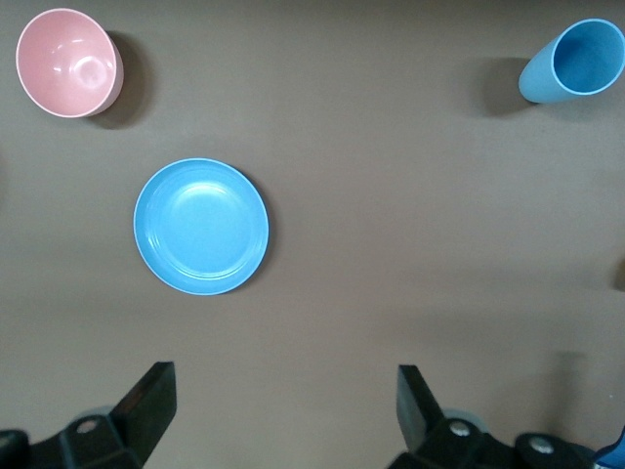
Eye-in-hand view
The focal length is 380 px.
I can touch the blue plate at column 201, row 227 with my fingertips by moving 15.4 cm to the left, 2.6 cm up and 40.5 cm forward.
